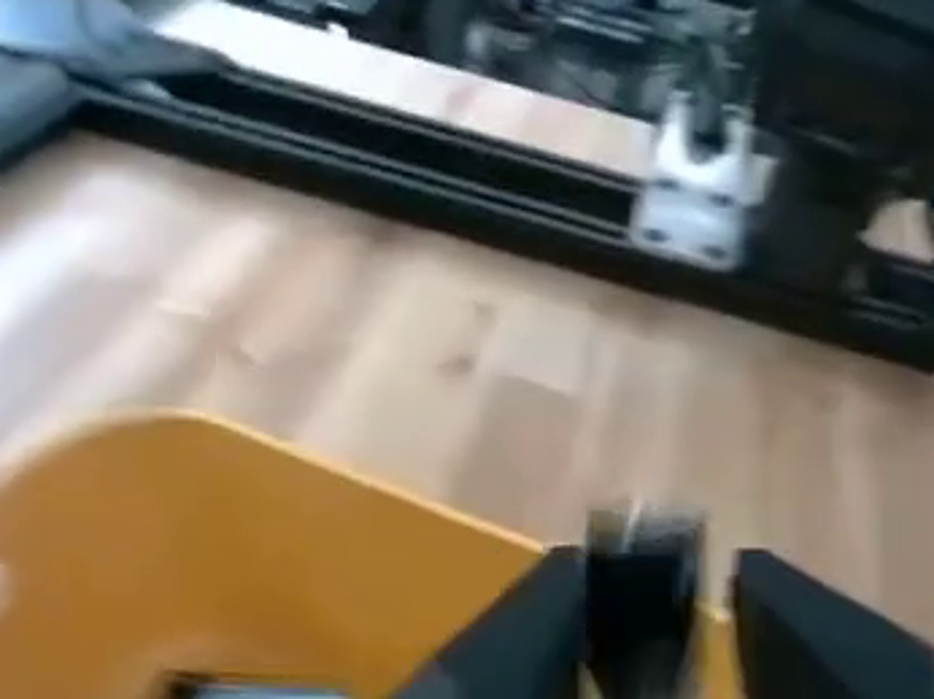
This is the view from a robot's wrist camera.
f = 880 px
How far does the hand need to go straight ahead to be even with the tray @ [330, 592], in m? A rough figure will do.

Estimated 0.11 meters.

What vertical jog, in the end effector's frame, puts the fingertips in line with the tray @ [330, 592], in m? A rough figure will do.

Move 0.06 meters down.

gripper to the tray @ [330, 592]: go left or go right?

From what I can see, left.

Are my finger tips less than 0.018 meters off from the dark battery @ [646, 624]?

yes

